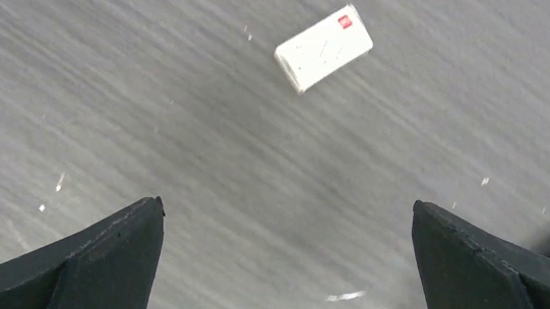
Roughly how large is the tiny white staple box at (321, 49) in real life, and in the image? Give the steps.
Real size ≈ 5.7 cm
Edge pixels: (285, 72), (362, 24)
Size in pixels = √((362 − 285)² + (72 − 24)²) = 91 px
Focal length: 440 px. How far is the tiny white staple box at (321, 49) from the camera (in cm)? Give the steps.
Depth = focal length × real size ÷ size in pixels = 440 × 5.7 ÷ 91 = 27.6 cm
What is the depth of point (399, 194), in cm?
28.9
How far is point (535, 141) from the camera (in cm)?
30.8
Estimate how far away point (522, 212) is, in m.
0.30
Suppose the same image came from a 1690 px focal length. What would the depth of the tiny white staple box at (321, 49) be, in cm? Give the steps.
Depth = focal length × real size ÷ size in pixels = 1690 × 5.7 ÷ 91 = 105.9 cm
